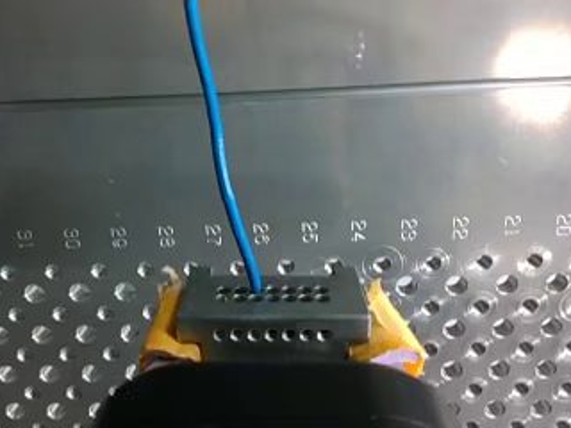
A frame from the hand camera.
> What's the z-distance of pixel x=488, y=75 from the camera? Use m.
0.203m.
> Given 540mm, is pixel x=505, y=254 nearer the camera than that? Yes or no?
Yes.
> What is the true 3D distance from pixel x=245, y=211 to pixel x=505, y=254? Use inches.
4.2in.
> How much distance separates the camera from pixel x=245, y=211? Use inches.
8.6in.
